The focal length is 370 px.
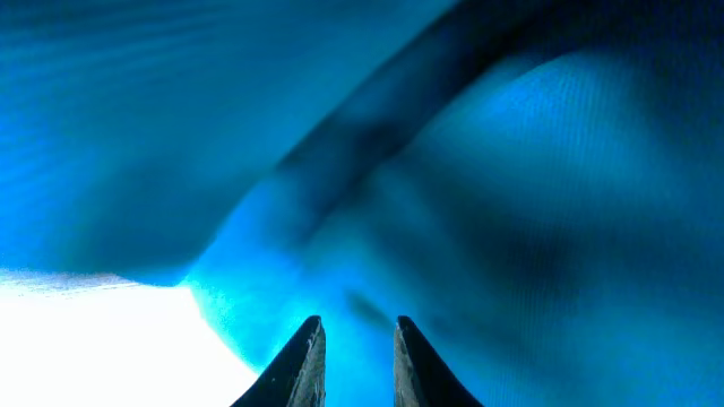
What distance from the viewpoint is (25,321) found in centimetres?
19.1

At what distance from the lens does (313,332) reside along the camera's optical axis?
0.269 feet

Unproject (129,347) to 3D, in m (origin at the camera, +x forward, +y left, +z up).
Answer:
(0.204, 0.131, -0.081)

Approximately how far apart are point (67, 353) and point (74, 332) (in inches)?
0.43

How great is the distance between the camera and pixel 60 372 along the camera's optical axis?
0.195 metres

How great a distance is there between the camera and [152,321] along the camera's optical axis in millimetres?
208

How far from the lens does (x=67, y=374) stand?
19.5 centimetres

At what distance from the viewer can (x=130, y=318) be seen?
205 millimetres

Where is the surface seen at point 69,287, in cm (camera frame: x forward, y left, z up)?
(19.8, 16.0, -4.5)

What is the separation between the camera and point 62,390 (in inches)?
7.66

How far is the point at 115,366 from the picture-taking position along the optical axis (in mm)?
202

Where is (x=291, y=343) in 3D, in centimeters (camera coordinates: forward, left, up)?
(7.7, 1.5, -2.9)

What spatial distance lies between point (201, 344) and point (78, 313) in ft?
0.219

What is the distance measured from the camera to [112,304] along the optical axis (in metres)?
0.203
